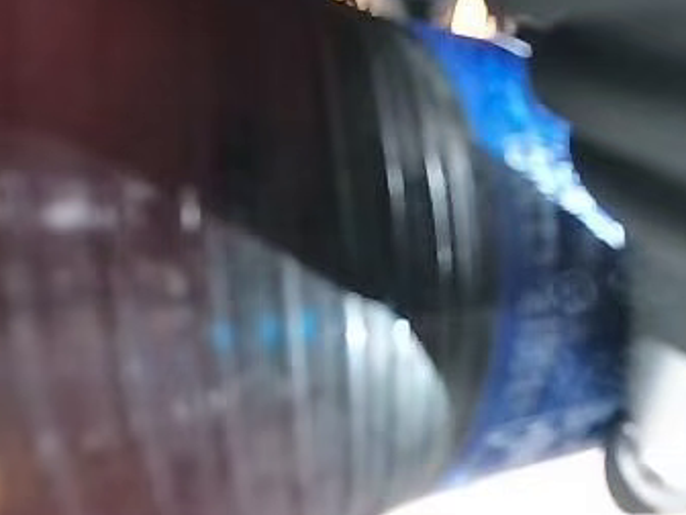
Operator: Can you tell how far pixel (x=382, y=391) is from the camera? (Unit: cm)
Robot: Approximately 6.4 centimetres
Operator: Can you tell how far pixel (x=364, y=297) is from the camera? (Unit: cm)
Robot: Approximately 6.2 centimetres
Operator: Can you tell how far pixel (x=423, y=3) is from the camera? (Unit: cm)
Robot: Approximately 10.5 centimetres
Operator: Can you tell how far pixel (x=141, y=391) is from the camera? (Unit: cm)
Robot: Approximately 5.3 centimetres
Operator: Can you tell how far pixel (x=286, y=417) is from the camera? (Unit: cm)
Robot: Approximately 5.9 centimetres
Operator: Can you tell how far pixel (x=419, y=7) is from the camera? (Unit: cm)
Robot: Approximately 10.6 centimetres
